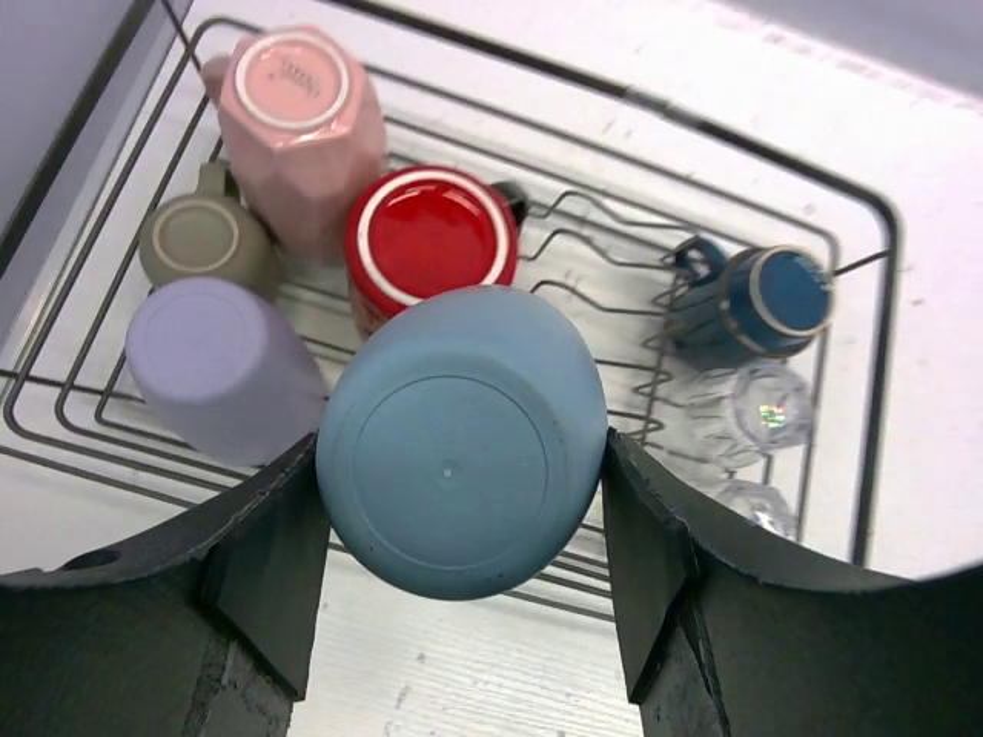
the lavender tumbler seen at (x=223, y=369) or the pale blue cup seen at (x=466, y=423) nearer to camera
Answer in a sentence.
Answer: In the depth comparison of the lavender tumbler seen at (x=223, y=369) and the pale blue cup seen at (x=466, y=423), the closer one is the pale blue cup.
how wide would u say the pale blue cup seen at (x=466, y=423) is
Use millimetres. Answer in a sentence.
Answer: Measured across, the pale blue cup seen at (x=466, y=423) comes to 54 mm.
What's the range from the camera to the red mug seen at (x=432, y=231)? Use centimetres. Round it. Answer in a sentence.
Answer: The red mug seen at (x=432, y=231) is at a depth of 28 cm.
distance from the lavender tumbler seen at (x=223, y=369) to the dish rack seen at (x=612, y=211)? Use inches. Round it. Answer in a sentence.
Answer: distance from the lavender tumbler seen at (x=223, y=369) to the dish rack seen at (x=612, y=211) is roughly 11 in
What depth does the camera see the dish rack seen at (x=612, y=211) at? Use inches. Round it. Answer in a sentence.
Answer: From the lens, the dish rack seen at (x=612, y=211) is about 17 in away.
